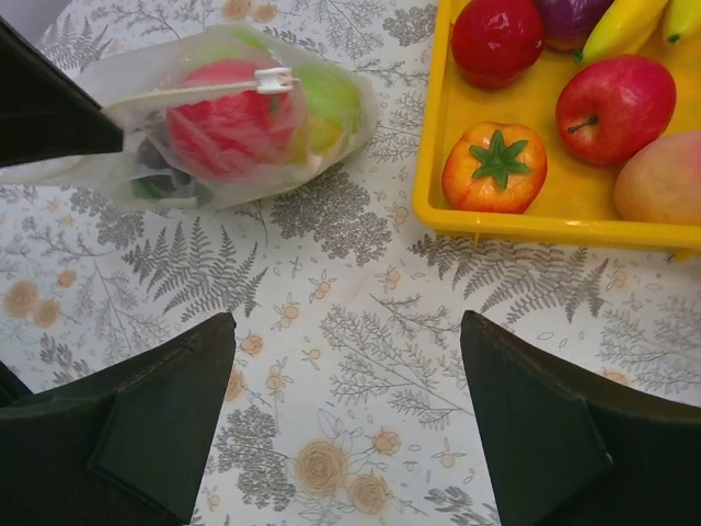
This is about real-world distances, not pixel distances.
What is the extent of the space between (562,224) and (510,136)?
74 millimetres

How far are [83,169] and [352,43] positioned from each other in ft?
1.020

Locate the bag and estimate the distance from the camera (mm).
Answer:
[236, 122], 250 mm

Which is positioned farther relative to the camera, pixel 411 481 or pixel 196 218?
pixel 196 218

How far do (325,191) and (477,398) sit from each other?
306 millimetres

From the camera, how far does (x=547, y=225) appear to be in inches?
11.59

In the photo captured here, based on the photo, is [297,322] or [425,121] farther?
[297,322]

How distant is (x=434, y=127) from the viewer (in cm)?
33.4

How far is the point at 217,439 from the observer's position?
0.357 meters

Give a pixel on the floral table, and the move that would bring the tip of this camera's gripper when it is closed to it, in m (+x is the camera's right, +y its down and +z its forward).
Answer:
(345, 330), offset (-0.003, 0.034, 0.215)

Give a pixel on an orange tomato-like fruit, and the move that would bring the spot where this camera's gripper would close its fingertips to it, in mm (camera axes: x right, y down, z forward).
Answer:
[498, 164], offset (109, -94, 163)

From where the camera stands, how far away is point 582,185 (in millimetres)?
356

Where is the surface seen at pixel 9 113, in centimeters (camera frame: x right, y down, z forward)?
(-15.4, -7.0, 19.2)

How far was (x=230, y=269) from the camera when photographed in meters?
0.403

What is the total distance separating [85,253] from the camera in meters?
0.442

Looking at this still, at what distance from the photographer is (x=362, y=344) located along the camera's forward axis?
357 mm

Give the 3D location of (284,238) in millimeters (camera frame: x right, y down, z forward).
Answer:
(-62, -27, 402)

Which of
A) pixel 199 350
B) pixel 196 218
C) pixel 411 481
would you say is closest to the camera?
pixel 199 350

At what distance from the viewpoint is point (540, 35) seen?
35.0 cm

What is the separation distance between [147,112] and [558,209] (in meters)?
0.310
